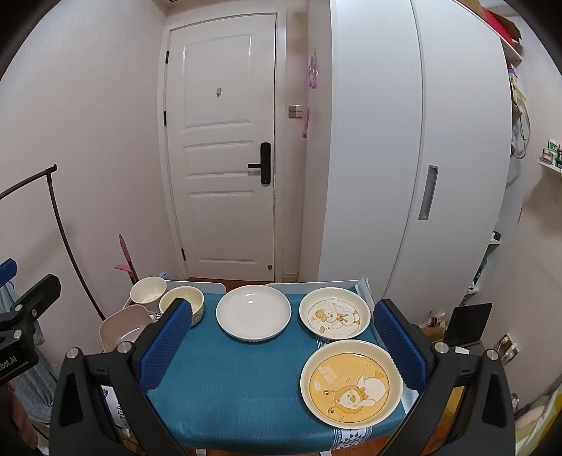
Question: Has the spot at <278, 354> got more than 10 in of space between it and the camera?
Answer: Yes

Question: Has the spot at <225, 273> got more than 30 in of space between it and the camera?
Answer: Yes

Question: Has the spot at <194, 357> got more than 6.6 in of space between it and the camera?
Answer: Yes

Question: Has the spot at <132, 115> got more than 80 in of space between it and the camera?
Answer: No

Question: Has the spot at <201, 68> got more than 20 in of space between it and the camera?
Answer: Yes

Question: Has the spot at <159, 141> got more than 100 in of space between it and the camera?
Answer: No

